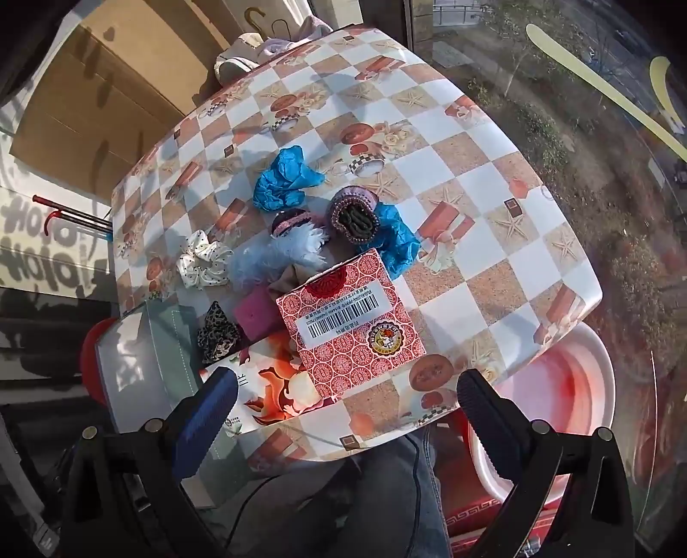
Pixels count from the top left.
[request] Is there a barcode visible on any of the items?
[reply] Yes, there is a barcode on a white label.
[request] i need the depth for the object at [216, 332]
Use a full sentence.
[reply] The distance from the camera to the object at [216, 332] is 32.2 cm.
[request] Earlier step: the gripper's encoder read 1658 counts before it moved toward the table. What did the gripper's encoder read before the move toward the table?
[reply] 1658 counts
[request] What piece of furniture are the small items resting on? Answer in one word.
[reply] Table
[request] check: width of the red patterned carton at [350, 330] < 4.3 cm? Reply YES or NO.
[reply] NO
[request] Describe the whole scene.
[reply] A table with a brown and white checked covering holds a pile of hair scrunchies, crumpled shiny blue material and a red patterned box. Two dark gripper jaws reach in from the bottom of the view, with a person's jeans visible between them. A pink and white basin sits at the lower right, and a large piece of cardboard stands at the upper left.
